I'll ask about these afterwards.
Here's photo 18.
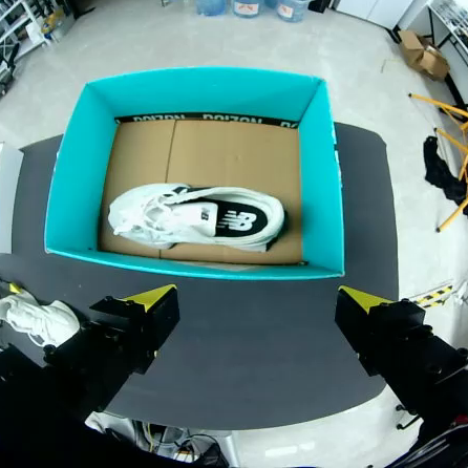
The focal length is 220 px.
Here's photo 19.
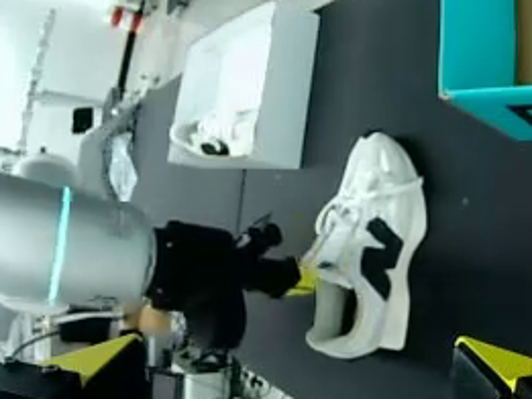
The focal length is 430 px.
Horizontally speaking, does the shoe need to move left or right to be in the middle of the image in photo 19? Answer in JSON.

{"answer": "left"}

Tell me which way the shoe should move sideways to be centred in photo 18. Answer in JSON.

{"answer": "right"}

